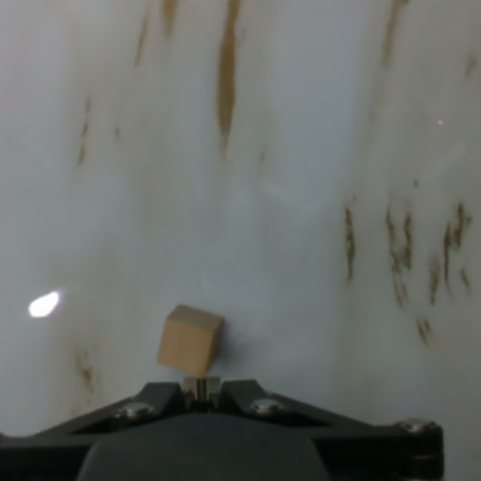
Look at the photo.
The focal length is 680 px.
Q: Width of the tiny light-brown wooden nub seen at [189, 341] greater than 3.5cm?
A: nope
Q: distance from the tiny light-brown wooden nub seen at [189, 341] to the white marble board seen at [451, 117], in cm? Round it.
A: Approximately 13cm.
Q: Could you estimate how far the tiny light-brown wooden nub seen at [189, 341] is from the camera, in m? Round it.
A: Maybe 0.26m.
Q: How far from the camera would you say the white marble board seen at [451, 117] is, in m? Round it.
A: About 0.25m.
